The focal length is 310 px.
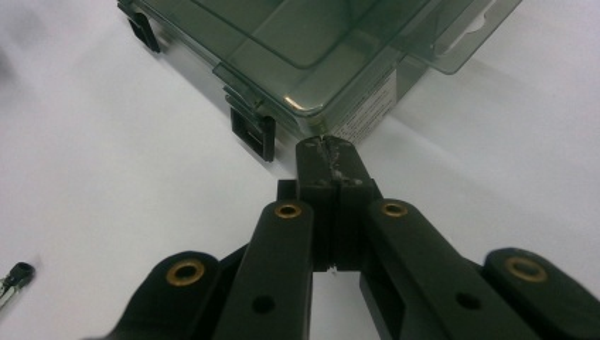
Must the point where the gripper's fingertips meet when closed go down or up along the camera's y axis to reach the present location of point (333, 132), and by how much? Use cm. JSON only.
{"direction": "up", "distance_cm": 1.8}

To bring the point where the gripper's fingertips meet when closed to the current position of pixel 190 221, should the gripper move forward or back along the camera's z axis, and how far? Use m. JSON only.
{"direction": "forward", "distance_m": 0.035}

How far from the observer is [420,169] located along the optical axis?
125 millimetres

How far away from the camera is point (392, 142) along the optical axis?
0.437 ft

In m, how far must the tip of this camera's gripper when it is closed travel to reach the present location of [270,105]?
0.036

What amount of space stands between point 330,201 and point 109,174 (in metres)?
0.150

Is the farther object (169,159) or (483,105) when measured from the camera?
(169,159)

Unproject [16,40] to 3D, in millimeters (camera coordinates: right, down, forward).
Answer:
(-244, -111, 264)

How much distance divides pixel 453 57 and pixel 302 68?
5.0cm

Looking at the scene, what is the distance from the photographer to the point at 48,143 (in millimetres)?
201

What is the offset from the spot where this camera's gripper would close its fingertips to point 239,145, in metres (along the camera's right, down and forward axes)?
(-0.039, -0.019, 0.043)

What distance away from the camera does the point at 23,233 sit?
178 mm

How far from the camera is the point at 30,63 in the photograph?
0.244m

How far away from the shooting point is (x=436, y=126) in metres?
0.130

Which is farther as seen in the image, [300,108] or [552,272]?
[300,108]

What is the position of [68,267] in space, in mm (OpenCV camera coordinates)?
(-121, 51, 159)

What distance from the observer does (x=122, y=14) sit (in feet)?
0.760

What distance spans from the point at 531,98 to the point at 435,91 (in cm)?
3.6

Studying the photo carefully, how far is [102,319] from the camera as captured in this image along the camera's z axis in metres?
0.142

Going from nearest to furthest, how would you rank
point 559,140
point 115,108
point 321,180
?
point 321,180, point 559,140, point 115,108

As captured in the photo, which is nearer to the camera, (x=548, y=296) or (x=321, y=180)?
(x=548, y=296)

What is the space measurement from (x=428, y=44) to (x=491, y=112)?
0.046 meters

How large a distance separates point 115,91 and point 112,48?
0.138ft

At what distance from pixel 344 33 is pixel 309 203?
0.201 feet

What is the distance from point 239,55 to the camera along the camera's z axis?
0.115m

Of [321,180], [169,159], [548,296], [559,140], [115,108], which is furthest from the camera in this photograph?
[115,108]

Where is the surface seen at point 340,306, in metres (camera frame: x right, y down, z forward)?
(0.015, 0.051, 0.115)
